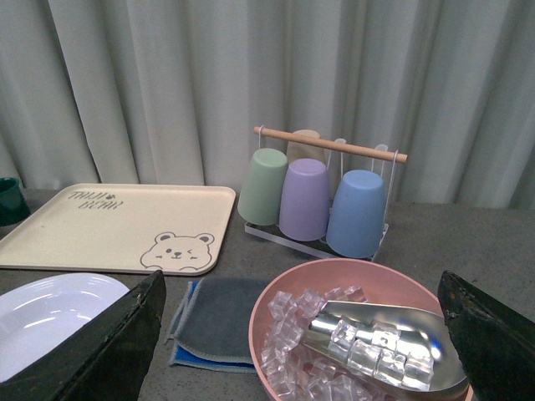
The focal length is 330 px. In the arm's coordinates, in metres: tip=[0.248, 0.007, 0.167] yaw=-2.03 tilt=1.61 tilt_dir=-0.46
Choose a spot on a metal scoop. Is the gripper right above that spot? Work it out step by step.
Metal scoop: at (424, 334)
Spot straight below the gripper: below the picture
Error right in the picture ≈ 0.131 m
Error up in the picture ≈ 0.137 m
Picture right, in the arm's axes = (cos(yaw), sin(yaw)) = (cos(-2.03), sin(-2.03)) = (-0.443, -0.896)
Picture up, in the arm's axes = (-sin(yaw), cos(yaw)) = (0.896, -0.443)
Move = error right × picture right + error up × picture up = 0.131 × (-0.443, -0.896) + 0.137 × (0.896, -0.443) = (0.065, -0.178) m
Goal = tip + move = (0.248, 0.007) + (0.065, -0.178) = (0.313, -0.171) m
Distance to move = √(0.065² + (-0.178)²) = 0.189 m
Lined up (within 0.02 m)? 0.189 ≥ 0.02, so no
